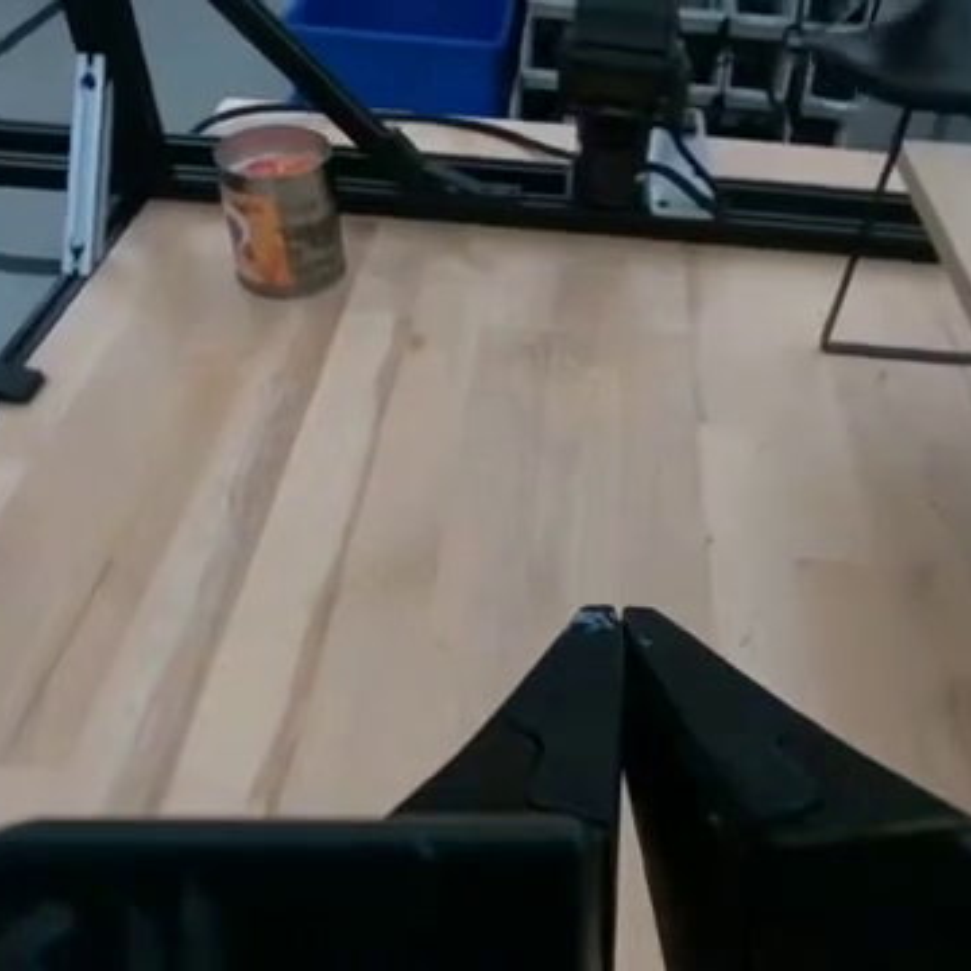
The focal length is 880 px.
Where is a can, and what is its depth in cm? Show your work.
Pixel: (281, 206)
Edge pixels: (269, 124), (292, 296)
Size in the image = sqrt((292 - 269)^2 + (296 - 124)^2) = 174 px
Real size: about 11.3 cm
Distance from the camera = focal length * real size / size in the image = 880 * 11.3 / 174 = 57.1 cm
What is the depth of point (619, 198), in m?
0.67
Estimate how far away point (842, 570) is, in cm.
46.1
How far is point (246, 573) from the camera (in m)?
0.44
